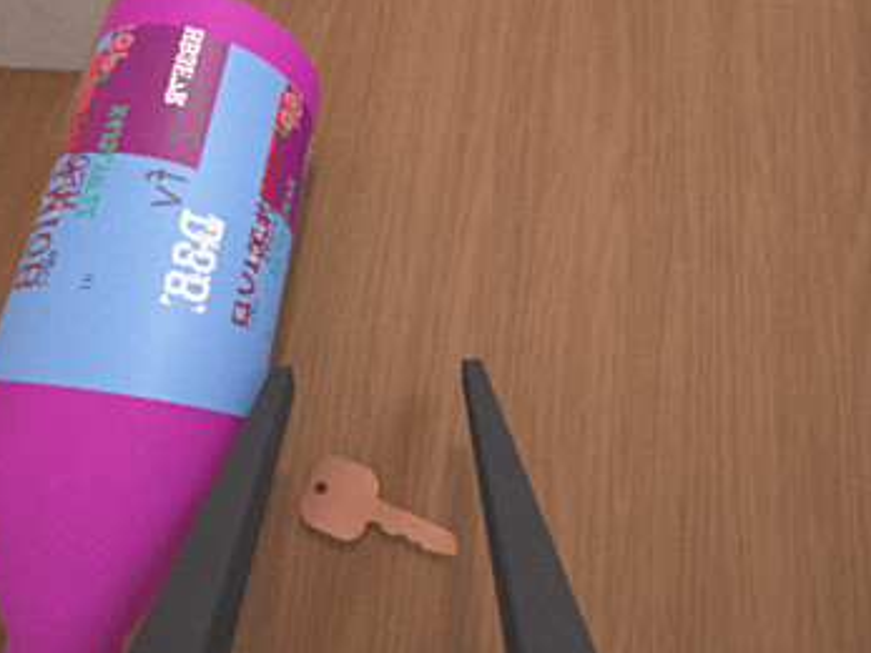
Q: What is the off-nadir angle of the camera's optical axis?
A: Approx. 17°
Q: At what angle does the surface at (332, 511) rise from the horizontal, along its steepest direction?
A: Approx. 0°
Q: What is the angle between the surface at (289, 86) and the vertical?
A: Approx. 18°
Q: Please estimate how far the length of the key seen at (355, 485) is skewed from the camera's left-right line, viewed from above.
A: Approx. 22°
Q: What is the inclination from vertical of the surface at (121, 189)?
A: Approx. 80°
